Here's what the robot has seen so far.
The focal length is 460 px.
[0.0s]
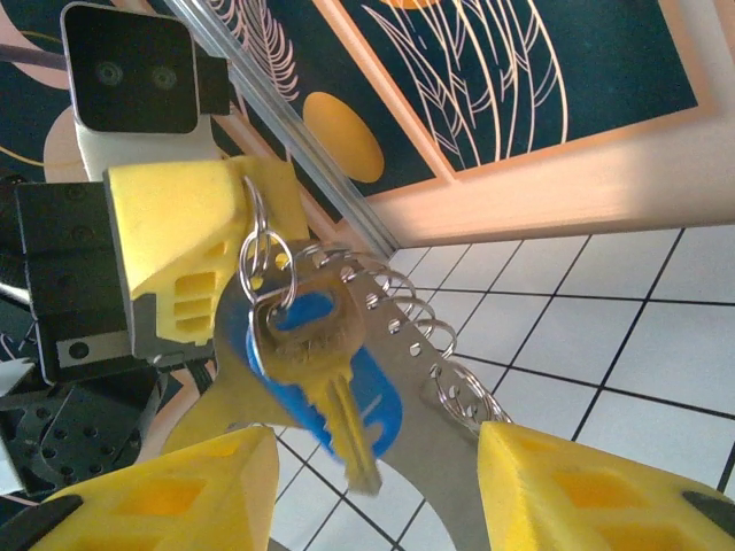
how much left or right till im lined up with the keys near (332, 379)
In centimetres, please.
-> left 1.0 centimetres
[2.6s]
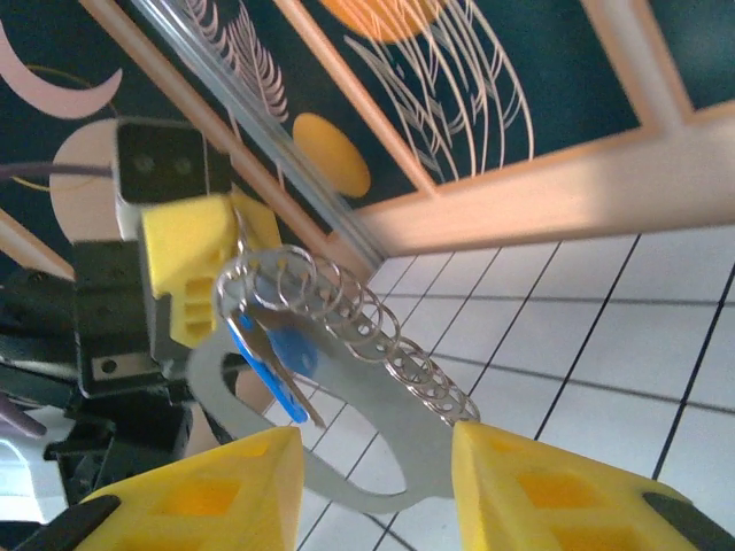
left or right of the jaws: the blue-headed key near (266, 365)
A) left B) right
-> A
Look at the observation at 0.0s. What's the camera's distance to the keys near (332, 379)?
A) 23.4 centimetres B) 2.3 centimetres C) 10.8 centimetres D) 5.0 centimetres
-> C
